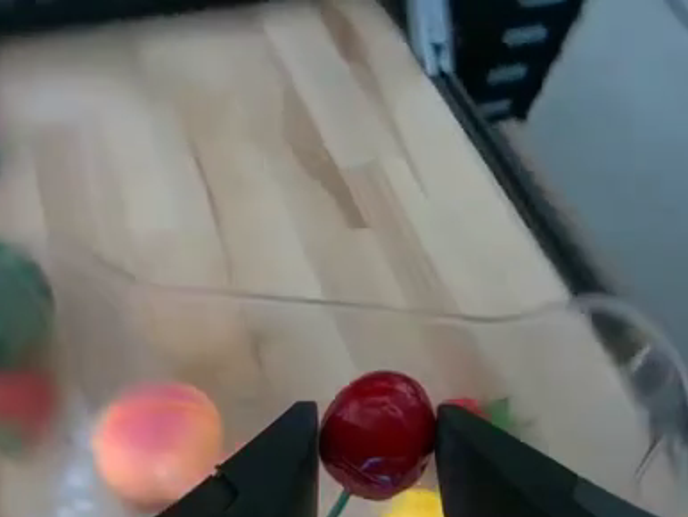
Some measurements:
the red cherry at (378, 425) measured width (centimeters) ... 2.3
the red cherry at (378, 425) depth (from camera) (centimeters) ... 10.2
